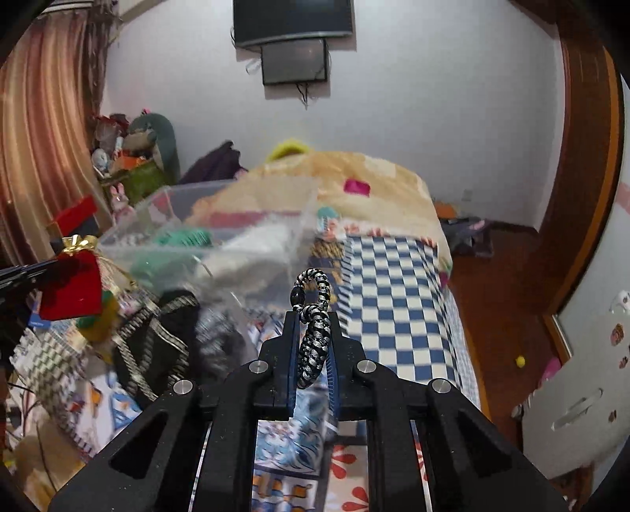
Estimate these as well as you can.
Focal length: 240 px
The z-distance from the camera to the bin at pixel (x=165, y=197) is 333 millimeters.
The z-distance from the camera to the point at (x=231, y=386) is 66 millimeters.
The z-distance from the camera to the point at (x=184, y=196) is 333 millimeters.
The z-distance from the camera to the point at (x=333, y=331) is 97 millimeters.
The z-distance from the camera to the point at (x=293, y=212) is 324 millimeters.
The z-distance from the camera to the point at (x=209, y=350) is 152 millimeters.
